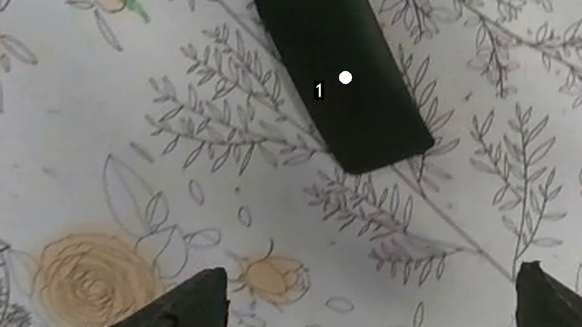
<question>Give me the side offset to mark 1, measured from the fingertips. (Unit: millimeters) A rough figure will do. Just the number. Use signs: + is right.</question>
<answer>-7</answer>
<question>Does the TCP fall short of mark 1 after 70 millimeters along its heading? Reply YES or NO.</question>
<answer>NO</answer>
